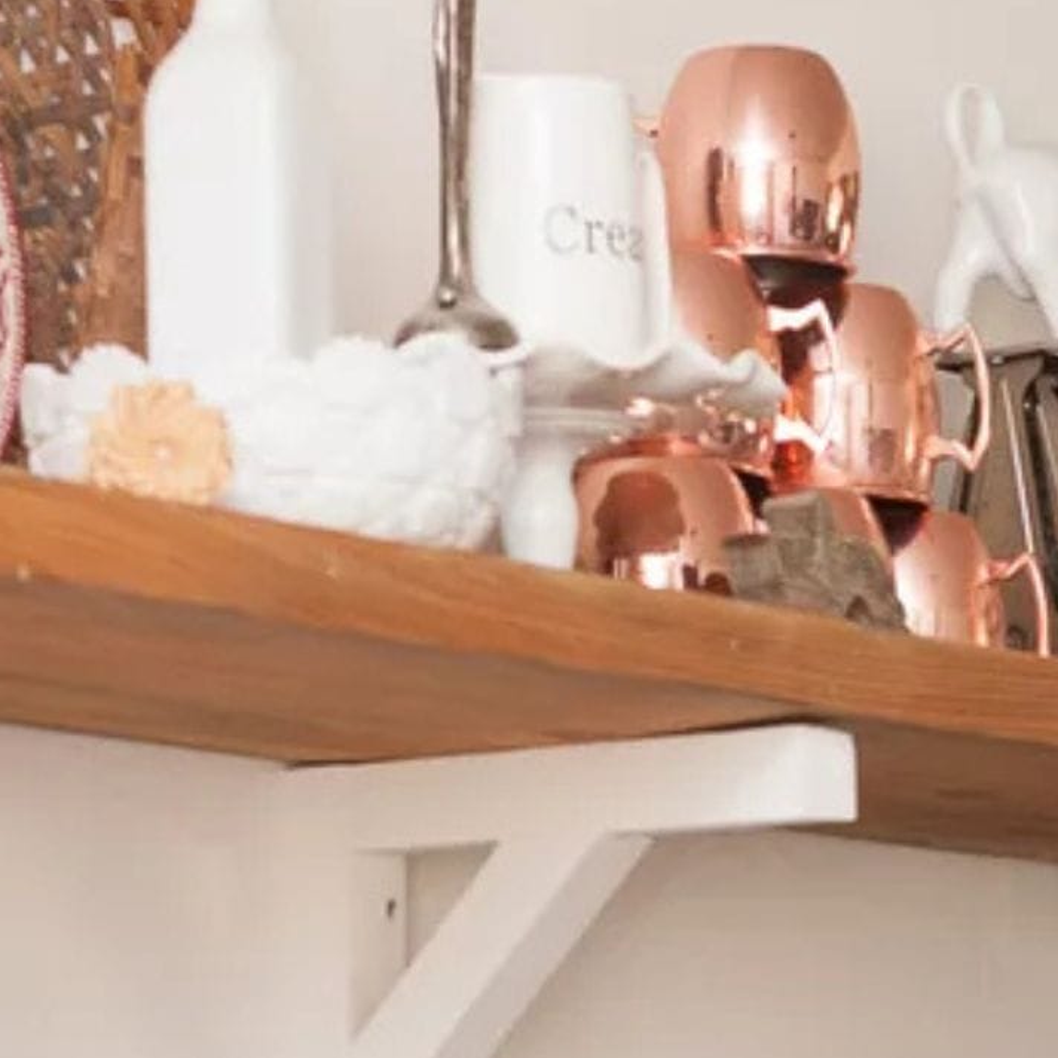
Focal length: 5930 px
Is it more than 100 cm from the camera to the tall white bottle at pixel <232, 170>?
yes
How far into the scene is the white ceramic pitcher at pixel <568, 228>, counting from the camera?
236.3 cm, roughly.
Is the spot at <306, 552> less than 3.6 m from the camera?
yes
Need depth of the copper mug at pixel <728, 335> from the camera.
The copper mug at pixel <728, 335> sits about 248.9 cm away.
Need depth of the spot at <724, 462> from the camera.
Depth: 245.1 cm.
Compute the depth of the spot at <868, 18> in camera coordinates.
I'd estimate 289.9 cm.
